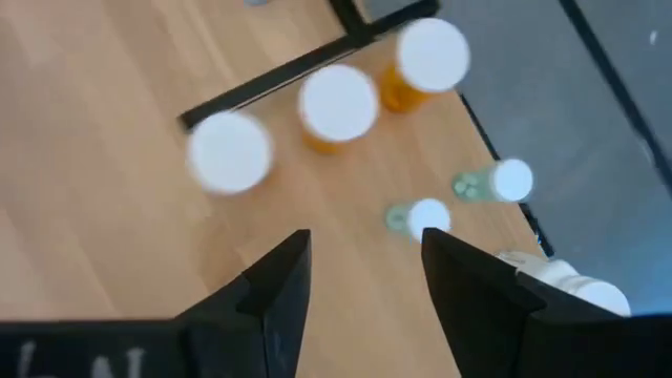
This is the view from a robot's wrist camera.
**Question:** Are my fingertips within 7cm of the white bottle seen at (557, 275)? True or false?
**Answer:** false

